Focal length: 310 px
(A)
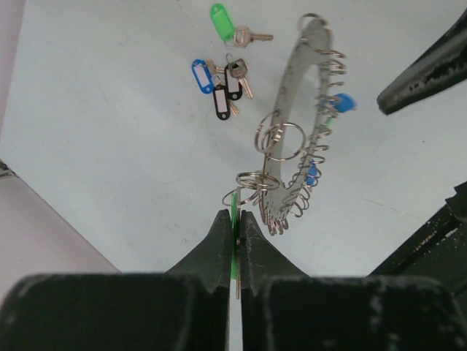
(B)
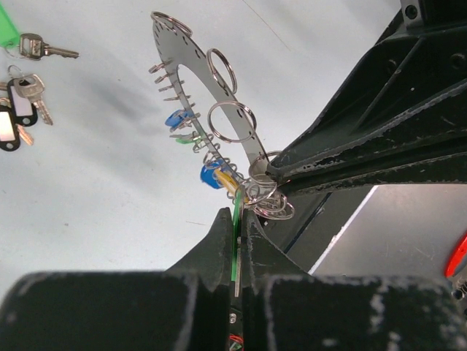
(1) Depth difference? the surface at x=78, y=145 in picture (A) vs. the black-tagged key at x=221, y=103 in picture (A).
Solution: 146mm.
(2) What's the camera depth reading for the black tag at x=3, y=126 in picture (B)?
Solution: 329mm.
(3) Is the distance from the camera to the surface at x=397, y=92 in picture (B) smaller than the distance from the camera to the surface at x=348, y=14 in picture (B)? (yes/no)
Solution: Yes.
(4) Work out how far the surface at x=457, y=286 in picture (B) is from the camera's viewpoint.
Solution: 623mm.
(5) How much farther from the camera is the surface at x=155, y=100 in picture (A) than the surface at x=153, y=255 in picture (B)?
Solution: 66mm.
